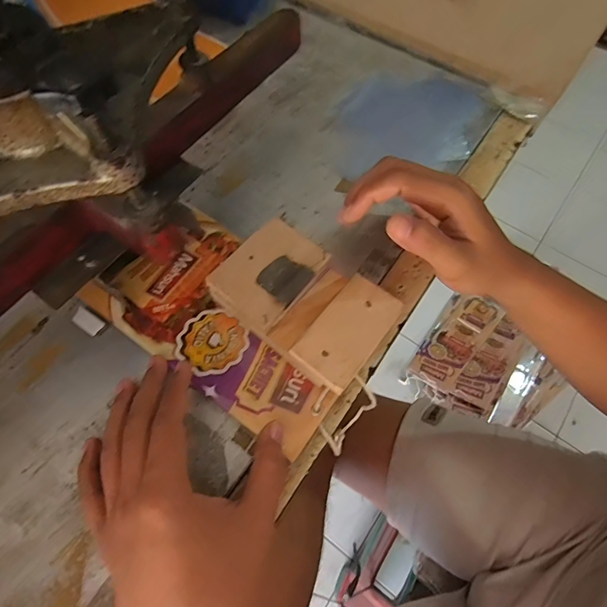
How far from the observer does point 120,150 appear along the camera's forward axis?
0.666 ft

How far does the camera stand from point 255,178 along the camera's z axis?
38.8 centimetres

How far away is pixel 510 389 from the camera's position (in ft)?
3.818

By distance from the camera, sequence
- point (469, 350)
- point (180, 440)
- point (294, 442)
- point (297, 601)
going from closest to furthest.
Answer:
1. point (180, 440)
2. point (294, 442)
3. point (297, 601)
4. point (469, 350)

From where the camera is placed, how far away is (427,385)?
3.876ft

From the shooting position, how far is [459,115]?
1.381 ft

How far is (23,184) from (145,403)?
149mm

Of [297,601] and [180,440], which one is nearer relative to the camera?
[180,440]

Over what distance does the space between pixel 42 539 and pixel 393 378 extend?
107.2cm

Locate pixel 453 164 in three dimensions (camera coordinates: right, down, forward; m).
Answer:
(0.151, -0.140, 0.401)

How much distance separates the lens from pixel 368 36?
479 millimetres

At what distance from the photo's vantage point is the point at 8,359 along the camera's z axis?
1.012 ft

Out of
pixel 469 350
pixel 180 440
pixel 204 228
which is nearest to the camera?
pixel 180 440

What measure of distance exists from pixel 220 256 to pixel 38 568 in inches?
9.70

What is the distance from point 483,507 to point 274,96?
50.2cm

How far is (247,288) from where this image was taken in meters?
0.294

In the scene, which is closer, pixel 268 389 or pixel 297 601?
pixel 268 389

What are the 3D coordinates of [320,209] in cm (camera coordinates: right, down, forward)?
(1.6, -8.7, 37.2)

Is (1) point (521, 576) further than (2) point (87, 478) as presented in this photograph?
Yes

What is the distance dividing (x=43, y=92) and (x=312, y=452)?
0.833 feet

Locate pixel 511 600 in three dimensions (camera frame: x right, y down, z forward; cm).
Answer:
(20.7, 29.7, 39.9)

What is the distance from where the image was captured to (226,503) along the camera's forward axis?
0.777 feet

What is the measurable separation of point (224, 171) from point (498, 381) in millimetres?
1059
